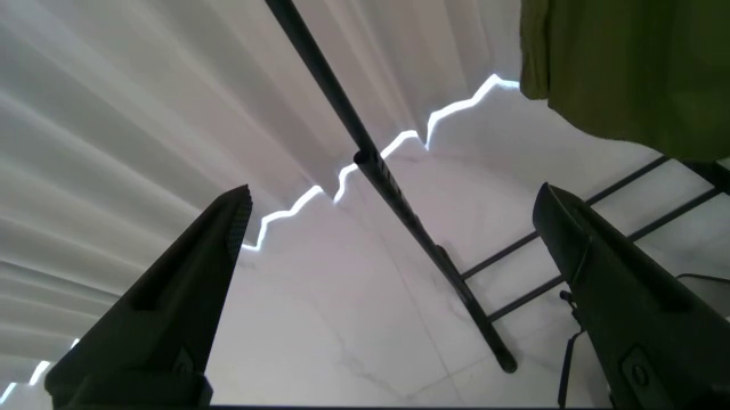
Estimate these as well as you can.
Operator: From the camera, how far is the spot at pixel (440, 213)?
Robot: 1.25 meters
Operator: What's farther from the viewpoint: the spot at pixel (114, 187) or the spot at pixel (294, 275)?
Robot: the spot at pixel (294, 275)
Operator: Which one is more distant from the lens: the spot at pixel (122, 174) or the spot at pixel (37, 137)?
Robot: the spot at pixel (122, 174)
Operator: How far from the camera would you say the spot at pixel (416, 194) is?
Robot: 1.32 meters
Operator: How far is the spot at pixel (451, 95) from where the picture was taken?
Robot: 1.38 meters
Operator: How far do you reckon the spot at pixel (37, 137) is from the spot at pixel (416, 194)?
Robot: 1.11 meters
